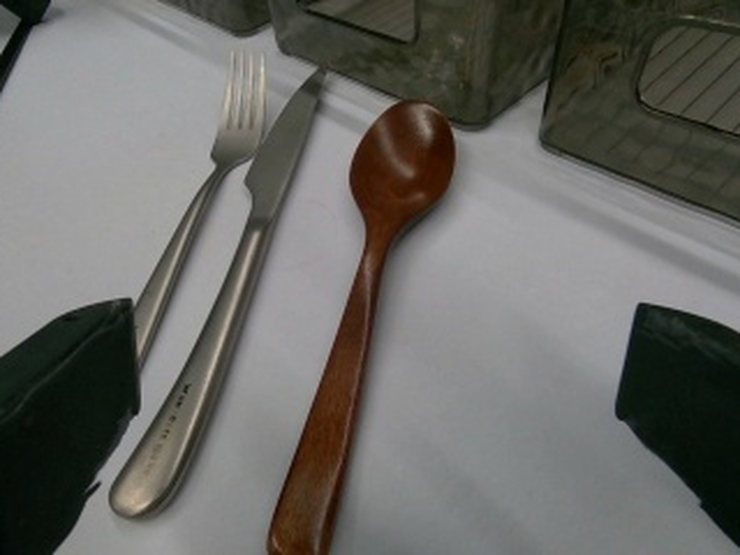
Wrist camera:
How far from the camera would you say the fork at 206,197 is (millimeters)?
Roughly 216 mm.
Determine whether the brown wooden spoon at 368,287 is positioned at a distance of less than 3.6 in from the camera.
No.
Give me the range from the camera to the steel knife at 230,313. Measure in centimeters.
Roughly 17.3 cm.
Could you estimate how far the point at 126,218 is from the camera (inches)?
Roughly 8.4 in.
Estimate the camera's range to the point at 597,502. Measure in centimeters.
Roughly 13.0 cm.
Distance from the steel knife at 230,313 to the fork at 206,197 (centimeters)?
Roughly 6.8 cm.
